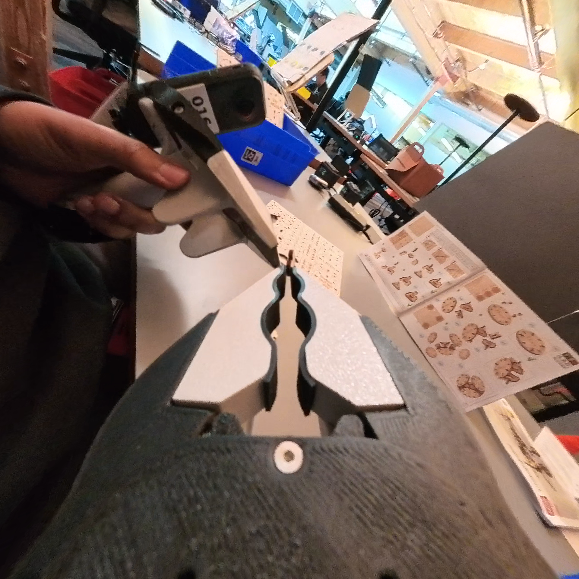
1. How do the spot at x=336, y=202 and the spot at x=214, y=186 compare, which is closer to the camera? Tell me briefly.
Going with the spot at x=214, y=186.
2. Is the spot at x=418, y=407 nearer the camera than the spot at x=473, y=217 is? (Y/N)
Y
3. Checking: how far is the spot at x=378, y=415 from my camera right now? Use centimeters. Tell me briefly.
It's roughly 6.1 centimeters from the lens.
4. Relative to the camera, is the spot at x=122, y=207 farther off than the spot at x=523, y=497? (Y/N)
N
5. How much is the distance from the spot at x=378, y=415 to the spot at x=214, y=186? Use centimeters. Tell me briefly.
Roughly 14.9 centimeters.
